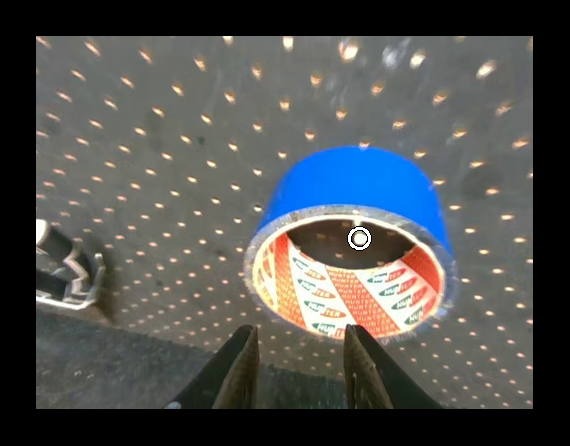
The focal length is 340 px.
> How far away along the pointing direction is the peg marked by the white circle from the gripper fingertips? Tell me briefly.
Looks like 8.8 centimeters.
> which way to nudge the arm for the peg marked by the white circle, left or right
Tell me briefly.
My answer: right.
